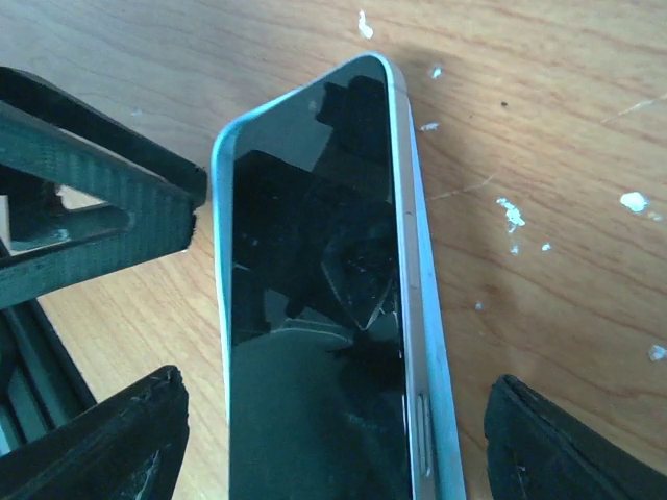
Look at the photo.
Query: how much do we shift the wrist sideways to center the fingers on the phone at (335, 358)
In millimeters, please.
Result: Left by 1 millimetre
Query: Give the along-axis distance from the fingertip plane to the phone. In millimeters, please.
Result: Roughly 11 millimetres
